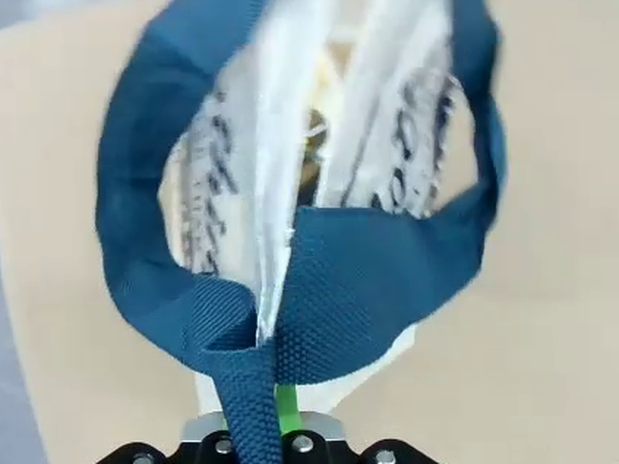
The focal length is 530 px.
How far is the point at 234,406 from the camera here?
0.107 meters

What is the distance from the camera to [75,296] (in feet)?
1.705

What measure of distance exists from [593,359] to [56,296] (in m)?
0.607

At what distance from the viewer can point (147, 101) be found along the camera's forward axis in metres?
0.130

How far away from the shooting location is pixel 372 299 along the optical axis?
133mm

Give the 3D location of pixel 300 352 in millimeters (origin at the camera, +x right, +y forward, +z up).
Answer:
(-2, 126, -29)

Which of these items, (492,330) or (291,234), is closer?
(291,234)

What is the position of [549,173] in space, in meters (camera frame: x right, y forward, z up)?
(0.252, 0.516, 0.065)

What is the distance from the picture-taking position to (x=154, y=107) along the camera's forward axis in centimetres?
13.1

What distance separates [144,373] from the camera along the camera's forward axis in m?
0.530

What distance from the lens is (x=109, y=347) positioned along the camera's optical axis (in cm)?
52.6

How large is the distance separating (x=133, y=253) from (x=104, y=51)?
43.1 centimetres

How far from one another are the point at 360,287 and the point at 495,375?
0.471 metres

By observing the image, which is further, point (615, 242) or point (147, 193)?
point (615, 242)

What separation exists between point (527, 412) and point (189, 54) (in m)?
0.559

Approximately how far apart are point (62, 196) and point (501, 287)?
1.537ft

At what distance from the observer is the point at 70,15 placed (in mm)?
483

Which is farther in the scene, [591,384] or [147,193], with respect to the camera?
[591,384]

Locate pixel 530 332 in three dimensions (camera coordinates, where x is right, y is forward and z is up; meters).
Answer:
(0.242, 0.533, -0.106)

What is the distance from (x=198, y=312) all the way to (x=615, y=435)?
63.3 cm

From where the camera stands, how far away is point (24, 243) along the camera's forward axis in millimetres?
513
